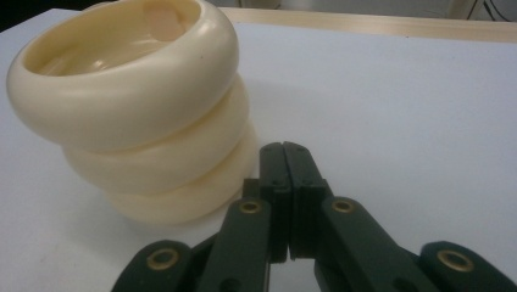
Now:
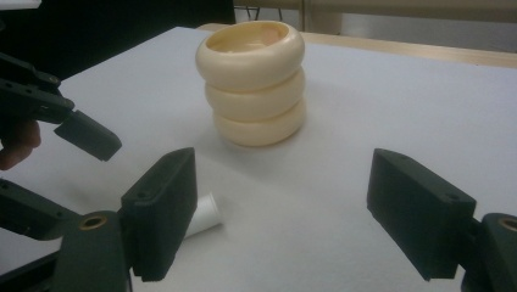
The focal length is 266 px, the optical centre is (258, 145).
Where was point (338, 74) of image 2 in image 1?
[245, 63]
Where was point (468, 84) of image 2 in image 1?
[401, 64]
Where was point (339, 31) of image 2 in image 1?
[279, 2]
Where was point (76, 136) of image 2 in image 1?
moved
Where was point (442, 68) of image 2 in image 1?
[370, 45]
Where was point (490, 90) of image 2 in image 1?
[425, 71]
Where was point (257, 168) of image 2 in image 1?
[109, 232]
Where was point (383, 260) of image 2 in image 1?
out of view
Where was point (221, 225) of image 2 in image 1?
out of view
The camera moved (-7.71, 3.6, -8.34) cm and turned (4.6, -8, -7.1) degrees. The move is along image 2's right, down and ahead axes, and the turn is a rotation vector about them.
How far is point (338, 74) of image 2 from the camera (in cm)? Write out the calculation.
In image 1: (245, 63)
Lens distortion: small
Corrected for the turn = (245, 63) rotated by (-4.6, 8, 7.1) degrees = (291, 87)
Parallax in x = 291 − 338 = -47 px
Pixels from centre = 291 − 258 = 33 px
Depth = (focal length × move right − pixels from centre × move ahead) / parallax = (266 × (-7.71) − 33 × (-8.34)) / (-47) = (-2050.86 − (-275.22)) / (-47) = -1775.64 / (-47) = 37.8 cm
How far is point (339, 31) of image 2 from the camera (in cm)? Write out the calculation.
In image 1: (279, 2)
Lens distortion: small
Corrected for the turn = (279, 2) rotated by (-4.6, 8, 7.1) degrees = (332, 31)
Parallax in x = 332 − 339 = -7 px, too small to triangulate
Estimated depth ≈ 212.4 cm
